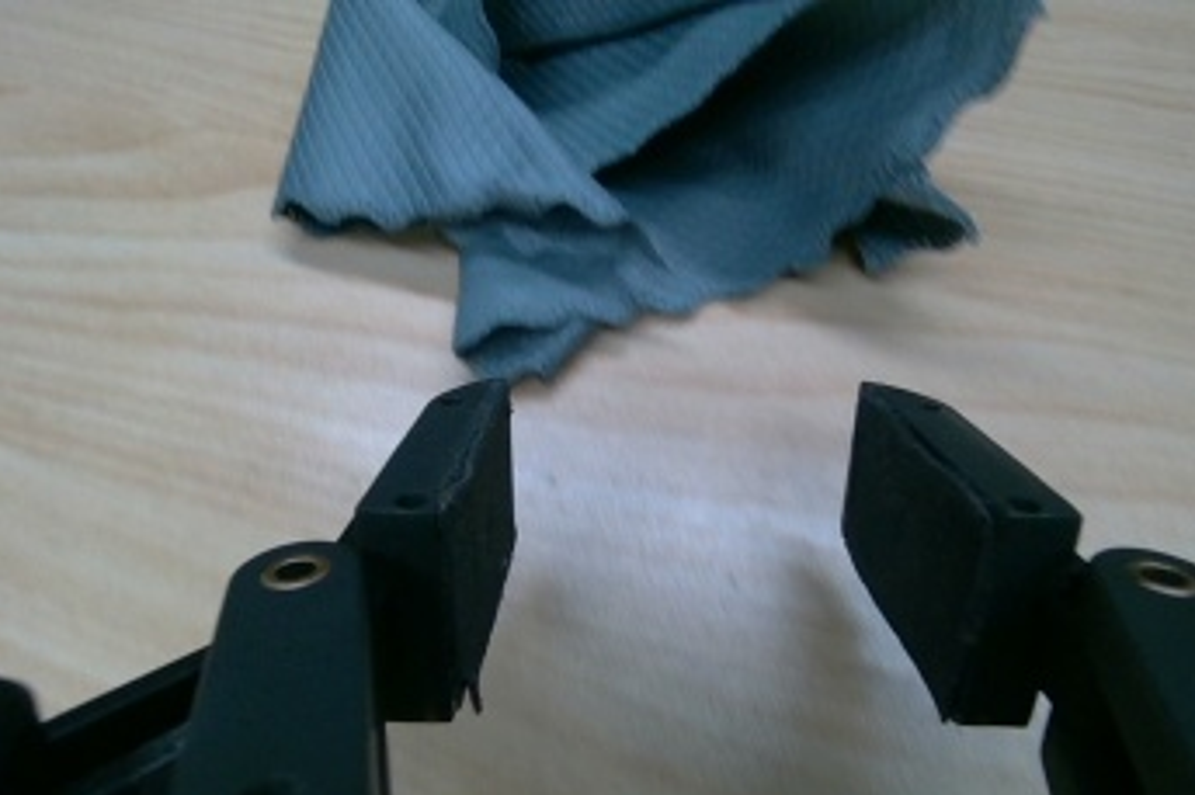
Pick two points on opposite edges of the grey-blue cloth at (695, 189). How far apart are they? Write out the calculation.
Actual span ≈ 12.3 cm
Endpoints: (279, 189), (936, 189)
Apparent span = 936 - 279 = 657 px
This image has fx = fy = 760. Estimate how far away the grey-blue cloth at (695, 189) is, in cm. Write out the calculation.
Distance = focal length × actual span / apparent span = 760 × 12.3 / 657 = 14.2 cm
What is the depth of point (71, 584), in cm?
11.8
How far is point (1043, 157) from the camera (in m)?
0.163
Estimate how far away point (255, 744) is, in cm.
5.0
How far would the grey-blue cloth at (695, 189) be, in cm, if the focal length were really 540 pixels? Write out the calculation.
Distance = focal length × actual span / apparent span = 540 × 12.3 / 657 = 10.1 cm
